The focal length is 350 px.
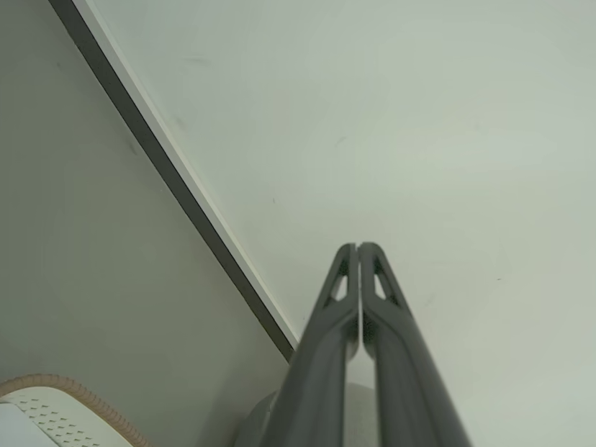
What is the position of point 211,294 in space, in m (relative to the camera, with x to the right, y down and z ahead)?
(-0.185, 0.156, 0.799)

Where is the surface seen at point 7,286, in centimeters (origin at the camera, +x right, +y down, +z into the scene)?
(-35.7, 7.9, 47.3)

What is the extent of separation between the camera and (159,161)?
73.1 cm

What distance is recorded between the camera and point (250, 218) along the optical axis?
765 millimetres

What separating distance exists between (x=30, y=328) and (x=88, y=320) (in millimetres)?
77

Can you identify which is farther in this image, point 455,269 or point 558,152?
point 455,269

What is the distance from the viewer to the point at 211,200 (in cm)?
76.1

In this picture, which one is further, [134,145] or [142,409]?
[134,145]

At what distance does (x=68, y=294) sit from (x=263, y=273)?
391 mm

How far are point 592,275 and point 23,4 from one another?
113.0 cm

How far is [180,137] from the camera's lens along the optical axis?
27.48 inches

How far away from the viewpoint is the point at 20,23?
56.3 centimetres

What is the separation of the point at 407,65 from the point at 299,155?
24.3 cm

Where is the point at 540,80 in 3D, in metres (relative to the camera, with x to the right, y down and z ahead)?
(0.382, -0.227, 0.500)

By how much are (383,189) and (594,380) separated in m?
0.792

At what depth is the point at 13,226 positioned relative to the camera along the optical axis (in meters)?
0.497

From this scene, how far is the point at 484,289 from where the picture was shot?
727 millimetres

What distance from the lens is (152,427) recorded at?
0.591 m

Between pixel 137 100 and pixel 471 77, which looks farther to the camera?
pixel 137 100

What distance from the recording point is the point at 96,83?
66.4 cm

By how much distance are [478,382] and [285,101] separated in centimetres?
87.1

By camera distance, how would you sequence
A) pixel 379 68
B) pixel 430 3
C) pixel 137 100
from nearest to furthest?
pixel 430 3 < pixel 379 68 < pixel 137 100

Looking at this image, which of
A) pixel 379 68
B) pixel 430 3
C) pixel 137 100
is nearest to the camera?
pixel 430 3
